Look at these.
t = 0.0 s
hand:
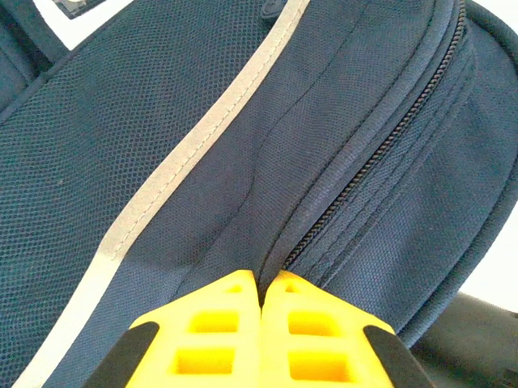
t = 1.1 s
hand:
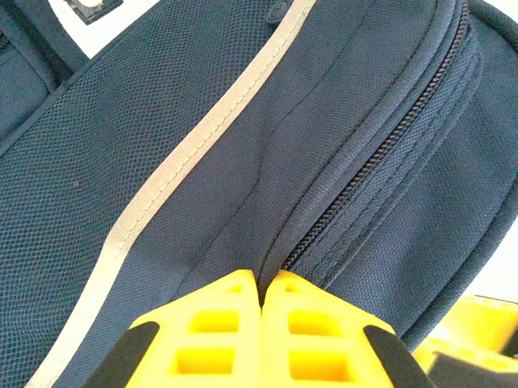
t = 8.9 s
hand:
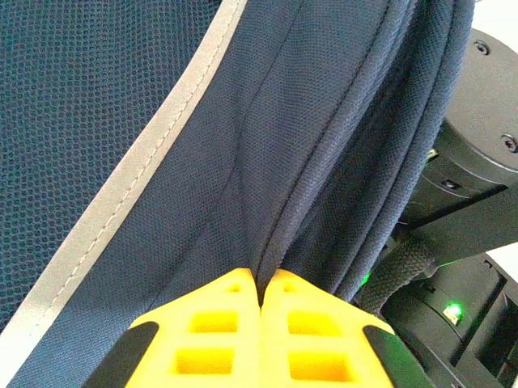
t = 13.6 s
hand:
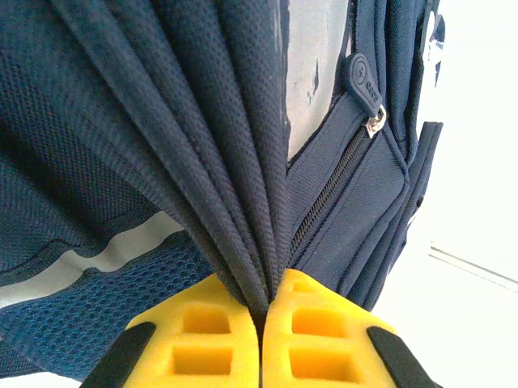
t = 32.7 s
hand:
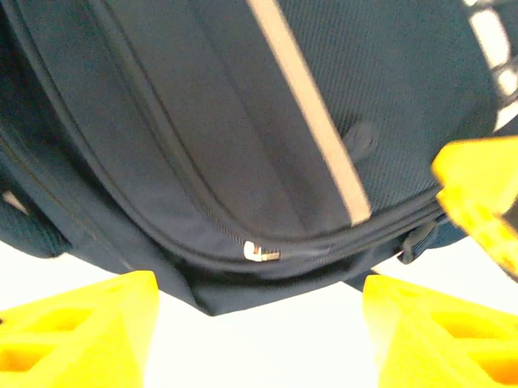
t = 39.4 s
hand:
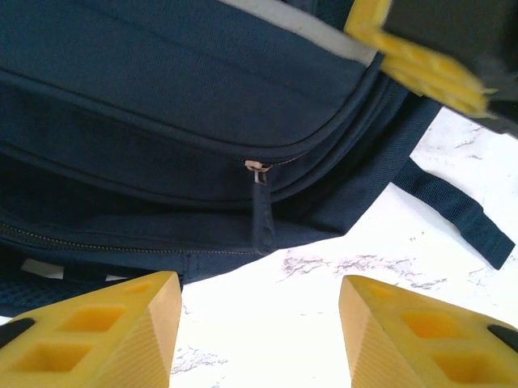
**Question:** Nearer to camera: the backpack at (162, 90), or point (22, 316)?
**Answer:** Point (22, 316).

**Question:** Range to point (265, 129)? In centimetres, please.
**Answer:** 12.7cm.

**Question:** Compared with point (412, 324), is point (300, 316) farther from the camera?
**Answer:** Yes.

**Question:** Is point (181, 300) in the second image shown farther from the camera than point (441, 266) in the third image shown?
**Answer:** No.

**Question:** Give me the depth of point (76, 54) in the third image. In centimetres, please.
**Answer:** 11.5cm.

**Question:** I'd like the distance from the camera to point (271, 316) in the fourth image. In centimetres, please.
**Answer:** 6.7cm.

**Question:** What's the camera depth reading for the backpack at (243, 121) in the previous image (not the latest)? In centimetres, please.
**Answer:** 13.4cm.

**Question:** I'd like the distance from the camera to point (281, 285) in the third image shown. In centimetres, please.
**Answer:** 8.2cm.

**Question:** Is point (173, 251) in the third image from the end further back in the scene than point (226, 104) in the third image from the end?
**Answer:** Yes.

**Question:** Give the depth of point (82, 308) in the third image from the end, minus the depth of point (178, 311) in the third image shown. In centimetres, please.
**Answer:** 3.8cm.

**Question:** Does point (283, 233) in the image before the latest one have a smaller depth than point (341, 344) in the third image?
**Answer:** No.

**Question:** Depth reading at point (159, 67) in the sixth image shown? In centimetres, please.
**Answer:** 11.1cm.

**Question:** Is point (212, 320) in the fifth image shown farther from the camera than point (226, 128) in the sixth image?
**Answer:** Yes.

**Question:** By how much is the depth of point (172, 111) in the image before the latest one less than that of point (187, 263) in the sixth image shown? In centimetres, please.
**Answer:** 4.3cm.

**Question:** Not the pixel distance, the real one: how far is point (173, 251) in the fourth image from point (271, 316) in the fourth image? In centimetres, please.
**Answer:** 5.3cm.

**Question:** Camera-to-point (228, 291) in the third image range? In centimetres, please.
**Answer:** 7.9cm.

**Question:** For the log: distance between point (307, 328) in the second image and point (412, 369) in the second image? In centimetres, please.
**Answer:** 2.5cm.

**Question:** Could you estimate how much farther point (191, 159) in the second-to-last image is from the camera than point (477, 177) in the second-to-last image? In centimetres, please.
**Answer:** 2.6cm.

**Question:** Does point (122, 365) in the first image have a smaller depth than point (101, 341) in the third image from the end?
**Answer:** Yes.

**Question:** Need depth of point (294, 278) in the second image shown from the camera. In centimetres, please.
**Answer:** 8.5cm.

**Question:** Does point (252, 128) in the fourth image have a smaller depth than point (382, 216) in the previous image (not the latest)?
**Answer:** Yes.

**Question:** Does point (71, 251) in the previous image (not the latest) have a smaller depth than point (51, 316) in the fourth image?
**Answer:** No.

